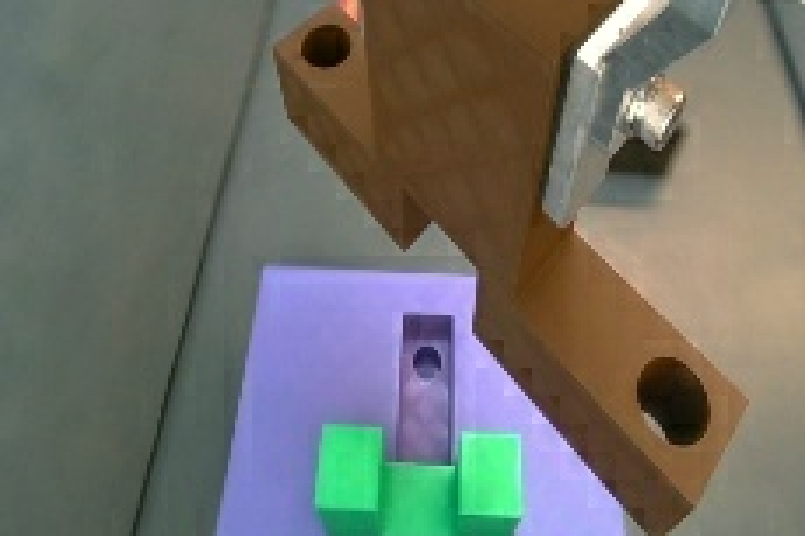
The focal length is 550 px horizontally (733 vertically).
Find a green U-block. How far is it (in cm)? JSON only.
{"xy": [362, 495], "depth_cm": 26.4}
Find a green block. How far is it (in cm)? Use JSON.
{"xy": [351, 460], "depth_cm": 27.1}
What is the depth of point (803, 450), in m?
0.38
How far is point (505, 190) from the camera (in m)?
0.15
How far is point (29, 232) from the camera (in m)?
0.34
